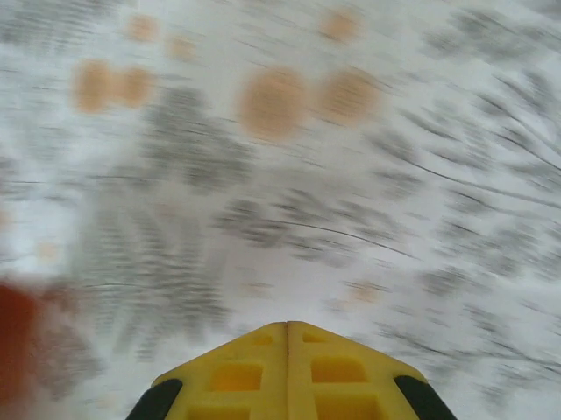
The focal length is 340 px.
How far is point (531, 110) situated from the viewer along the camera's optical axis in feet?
0.466

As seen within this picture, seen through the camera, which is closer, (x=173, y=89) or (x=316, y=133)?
(x=316, y=133)

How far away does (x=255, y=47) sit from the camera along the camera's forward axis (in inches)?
7.68

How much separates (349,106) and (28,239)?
0.270m

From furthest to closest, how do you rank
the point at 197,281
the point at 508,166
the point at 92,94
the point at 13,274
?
1. the point at 13,274
2. the point at 92,94
3. the point at 197,281
4. the point at 508,166

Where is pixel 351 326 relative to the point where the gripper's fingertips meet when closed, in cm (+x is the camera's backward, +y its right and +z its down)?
(-7.7, 3.3, 2.3)

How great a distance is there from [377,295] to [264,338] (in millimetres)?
99

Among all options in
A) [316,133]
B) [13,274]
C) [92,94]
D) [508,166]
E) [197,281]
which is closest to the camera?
[508,166]

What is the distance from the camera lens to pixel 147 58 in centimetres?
22.7

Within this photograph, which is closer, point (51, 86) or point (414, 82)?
point (414, 82)

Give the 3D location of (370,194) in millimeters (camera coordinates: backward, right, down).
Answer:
(-168, 43, -7)

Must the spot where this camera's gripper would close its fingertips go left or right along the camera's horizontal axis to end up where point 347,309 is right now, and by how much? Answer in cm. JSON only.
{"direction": "right", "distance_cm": 3.1}

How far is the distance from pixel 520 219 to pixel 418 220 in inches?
1.59

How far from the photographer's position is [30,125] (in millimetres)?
275

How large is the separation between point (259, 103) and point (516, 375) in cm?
17.8

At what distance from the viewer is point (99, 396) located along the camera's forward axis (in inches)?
9.37

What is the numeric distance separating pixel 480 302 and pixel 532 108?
0.279 ft

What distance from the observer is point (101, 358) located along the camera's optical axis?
0.781ft

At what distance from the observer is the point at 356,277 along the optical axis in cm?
17.0

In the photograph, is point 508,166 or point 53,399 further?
point 53,399

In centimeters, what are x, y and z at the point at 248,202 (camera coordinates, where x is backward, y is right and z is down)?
(-19.4, -2.0, -0.4)

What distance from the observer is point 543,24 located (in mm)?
141

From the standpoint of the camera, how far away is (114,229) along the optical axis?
0.772ft

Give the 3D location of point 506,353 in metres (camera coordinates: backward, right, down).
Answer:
(-0.144, 0.095, 0.061)

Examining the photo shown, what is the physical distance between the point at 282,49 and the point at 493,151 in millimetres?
119

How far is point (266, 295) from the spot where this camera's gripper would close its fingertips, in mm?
97

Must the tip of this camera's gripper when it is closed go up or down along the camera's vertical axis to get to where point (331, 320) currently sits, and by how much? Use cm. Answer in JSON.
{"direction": "down", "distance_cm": 2.1}
